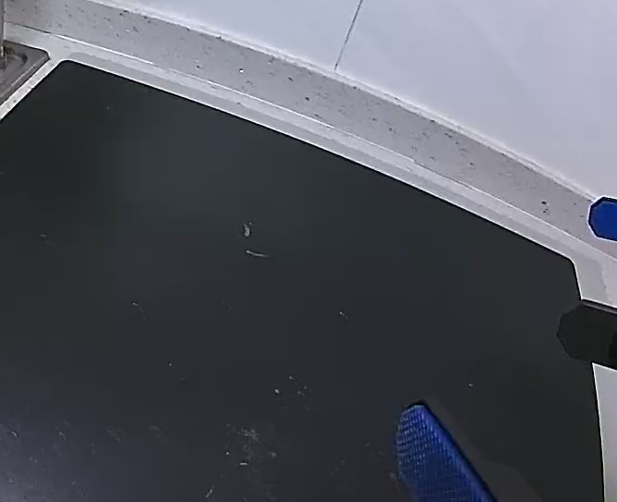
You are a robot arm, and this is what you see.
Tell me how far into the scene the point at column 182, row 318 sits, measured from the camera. 40.3 cm.
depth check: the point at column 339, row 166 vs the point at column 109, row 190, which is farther The point at column 339, row 166.
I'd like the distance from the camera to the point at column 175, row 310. 40.5 cm.
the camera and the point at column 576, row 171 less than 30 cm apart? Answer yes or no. No.
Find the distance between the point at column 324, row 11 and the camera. 56.3 cm.
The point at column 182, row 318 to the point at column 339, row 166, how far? 26.9 cm.
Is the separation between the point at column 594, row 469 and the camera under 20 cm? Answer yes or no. No.
